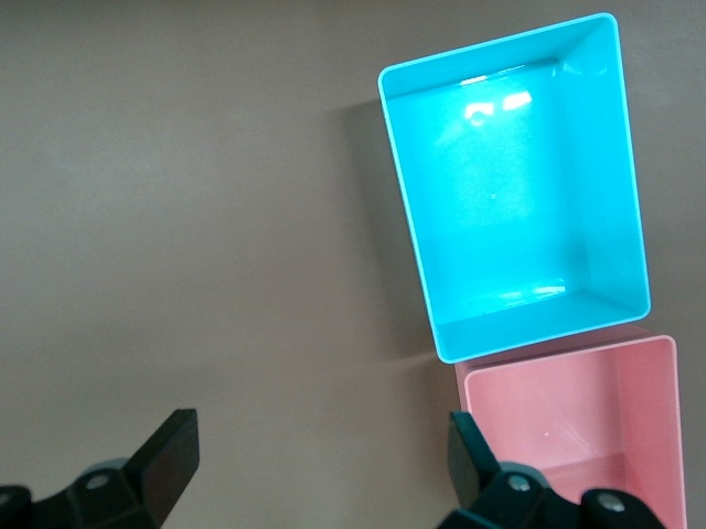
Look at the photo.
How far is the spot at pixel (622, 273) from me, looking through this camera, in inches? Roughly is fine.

19 in

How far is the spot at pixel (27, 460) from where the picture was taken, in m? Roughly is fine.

0.60 m

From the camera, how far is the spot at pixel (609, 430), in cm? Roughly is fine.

60 cm

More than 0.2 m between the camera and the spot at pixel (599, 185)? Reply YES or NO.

YES

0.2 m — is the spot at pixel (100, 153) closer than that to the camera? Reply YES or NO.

NO

